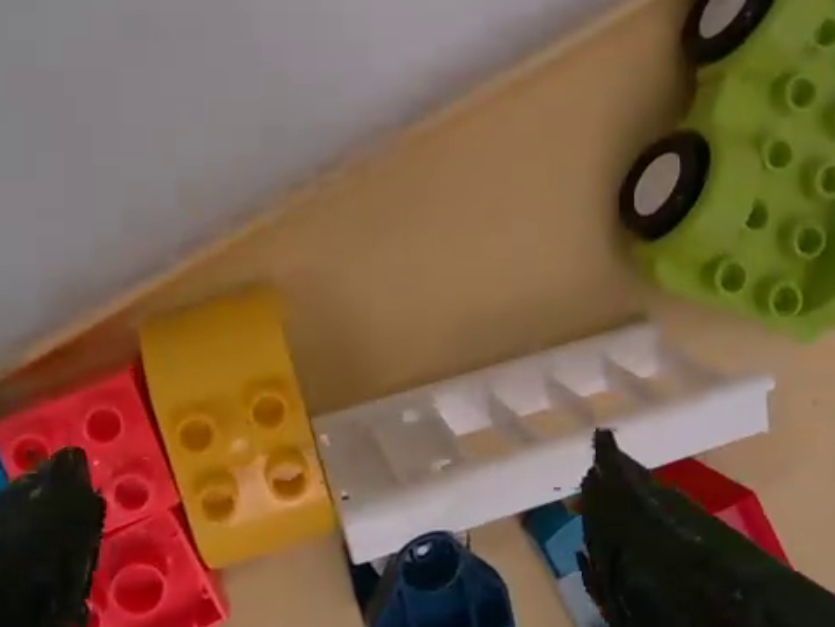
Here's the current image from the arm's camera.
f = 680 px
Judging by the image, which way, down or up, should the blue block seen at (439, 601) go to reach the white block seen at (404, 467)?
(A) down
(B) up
B
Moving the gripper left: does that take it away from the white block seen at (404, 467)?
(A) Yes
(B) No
A
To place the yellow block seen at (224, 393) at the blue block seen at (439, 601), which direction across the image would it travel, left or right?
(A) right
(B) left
A
